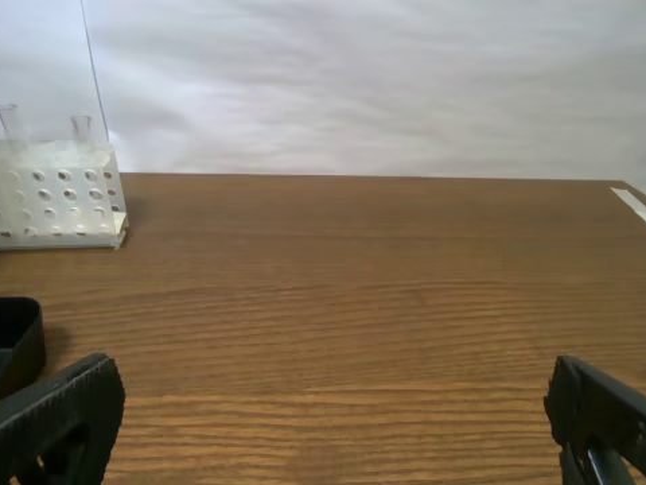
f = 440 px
est. distance the point at (152, 146) to the point at (629, 99) (centimetres): 67.2
depth order the point at (82, 332) vs the point at (152, 146) - farther: point at (152, 146)
camera depth of the point at (629, 99) (centimetres): 61.7
the point at (645, 59) minus the point at (447, 322) depth (centimetres): 20.7
depth to the point at (7, 364) (centimetres): 26.0
sensor-to-point at (407, 352) distance (centimetres): 34.7
